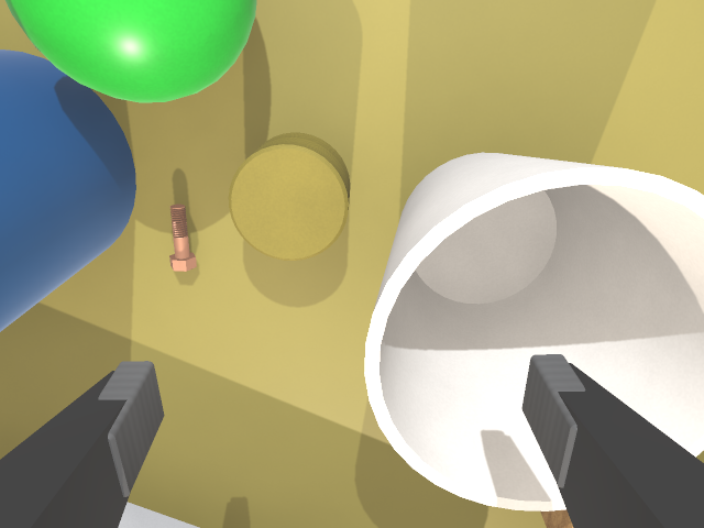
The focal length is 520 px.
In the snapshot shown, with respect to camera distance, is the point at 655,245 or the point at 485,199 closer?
the point at 485,199

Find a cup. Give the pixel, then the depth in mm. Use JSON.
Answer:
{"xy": [527, 300], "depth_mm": 172}

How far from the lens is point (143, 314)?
189 mm

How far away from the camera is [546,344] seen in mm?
155

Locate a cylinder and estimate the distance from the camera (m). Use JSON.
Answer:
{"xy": [290, 197], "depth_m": 0.146}

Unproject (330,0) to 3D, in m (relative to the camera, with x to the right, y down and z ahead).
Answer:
(-0.006, -0.076, 0.149)

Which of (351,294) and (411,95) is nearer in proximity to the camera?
(411,95)

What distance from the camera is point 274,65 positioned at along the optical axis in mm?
156

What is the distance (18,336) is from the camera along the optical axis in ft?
0.64

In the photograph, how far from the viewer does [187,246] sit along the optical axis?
0.17 metres

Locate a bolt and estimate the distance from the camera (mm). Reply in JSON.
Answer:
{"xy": [180, 241], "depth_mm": 171}

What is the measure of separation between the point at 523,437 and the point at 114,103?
15.3 cm

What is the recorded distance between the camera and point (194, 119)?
16.2 centimetres

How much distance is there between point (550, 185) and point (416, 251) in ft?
0.08

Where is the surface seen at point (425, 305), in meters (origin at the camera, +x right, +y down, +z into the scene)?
(0.024, 0.013, 0.166)

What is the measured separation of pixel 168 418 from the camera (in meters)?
0.21

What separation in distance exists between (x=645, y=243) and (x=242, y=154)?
11.8 cm

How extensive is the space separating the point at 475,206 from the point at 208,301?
12.4 cm

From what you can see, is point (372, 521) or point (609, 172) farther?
point (372, 521)

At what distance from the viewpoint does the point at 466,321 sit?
0.561ft
